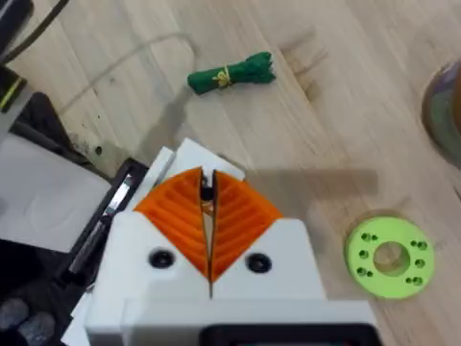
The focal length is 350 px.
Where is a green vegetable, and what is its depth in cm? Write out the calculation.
Position in the image: (230, 74)
Endpoints: (187, 83), (272, 66)
Size in pixels = sqrt((272 - 187)^2 + (83 - 66)^2) = 87 px
Actual size ≈ 10.1 cm
Depth = focal length * actual size / size in pixels = 350 * 10.1 / 87 = 40.6 cm
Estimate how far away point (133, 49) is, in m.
0.453
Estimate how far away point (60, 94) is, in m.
0.468
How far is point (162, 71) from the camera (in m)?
0.446
